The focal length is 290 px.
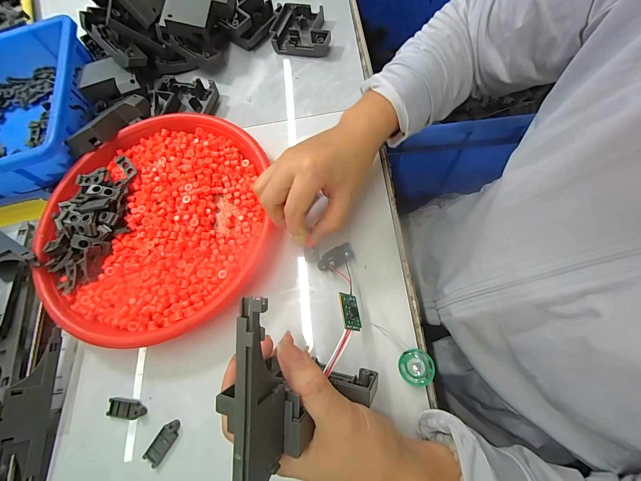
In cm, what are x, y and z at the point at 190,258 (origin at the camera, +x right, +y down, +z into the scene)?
(-13.1, 1.8, 29.2)

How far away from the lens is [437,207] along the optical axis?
46.7cm

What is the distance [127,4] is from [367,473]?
0.531m

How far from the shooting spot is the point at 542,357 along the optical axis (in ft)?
0.655

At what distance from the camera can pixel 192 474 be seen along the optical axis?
23.7cm

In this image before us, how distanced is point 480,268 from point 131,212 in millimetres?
344

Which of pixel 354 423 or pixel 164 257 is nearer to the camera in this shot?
pixel 354 423

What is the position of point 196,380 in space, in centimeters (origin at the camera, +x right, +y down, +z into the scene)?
(-11.4, 12.9, 26.5)

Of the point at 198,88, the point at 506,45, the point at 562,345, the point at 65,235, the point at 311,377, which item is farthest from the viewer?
the point at 198,88

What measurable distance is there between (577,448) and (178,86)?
1.914ft

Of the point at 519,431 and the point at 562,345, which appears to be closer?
the point at 562,345

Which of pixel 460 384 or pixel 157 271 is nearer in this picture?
pixel 157 271

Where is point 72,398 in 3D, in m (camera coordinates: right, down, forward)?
(-0.231, 0.147, 0.269)

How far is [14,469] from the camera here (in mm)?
239

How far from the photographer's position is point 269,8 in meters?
0.418

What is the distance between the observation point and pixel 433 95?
29.5 cm

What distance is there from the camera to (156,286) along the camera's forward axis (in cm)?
27.7

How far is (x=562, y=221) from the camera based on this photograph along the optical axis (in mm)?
177

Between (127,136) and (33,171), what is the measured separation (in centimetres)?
11.1

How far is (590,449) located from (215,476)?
1.029 ft

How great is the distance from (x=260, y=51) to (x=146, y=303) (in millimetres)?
364

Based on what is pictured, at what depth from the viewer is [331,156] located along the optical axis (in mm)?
236

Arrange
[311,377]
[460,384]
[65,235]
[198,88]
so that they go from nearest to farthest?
[311,377] < [65,235] < [460,384] < [198,88]
